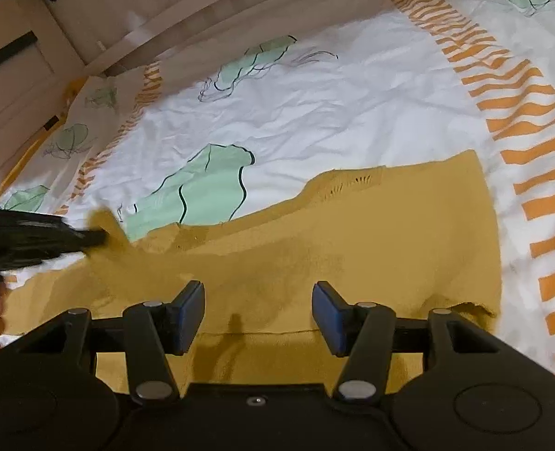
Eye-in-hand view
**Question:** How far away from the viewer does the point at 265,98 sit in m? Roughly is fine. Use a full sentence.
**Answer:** The scene depth at the point at 265,98 is 0.56 m.

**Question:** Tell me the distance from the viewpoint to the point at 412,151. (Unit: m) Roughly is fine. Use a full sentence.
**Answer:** From the lens, the point at 412,151 is about 0.30 m away.

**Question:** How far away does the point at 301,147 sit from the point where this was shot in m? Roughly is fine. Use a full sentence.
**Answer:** From the lens, the point at 301,147 is about 0.39 m away.

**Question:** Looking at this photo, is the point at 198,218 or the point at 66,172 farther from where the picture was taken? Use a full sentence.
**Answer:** Of the two, the point at 198,218 and the point at 66,172, the farther is the point at 66,172.

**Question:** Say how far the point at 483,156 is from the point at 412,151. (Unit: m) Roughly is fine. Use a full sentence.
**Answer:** As the crow flies, the point at 483,156 to the point at 412,151 is 0.07 m.

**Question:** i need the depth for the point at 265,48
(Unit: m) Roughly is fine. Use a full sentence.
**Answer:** From where the picture was taken, the point at 265,48 is about 0.81 m away.

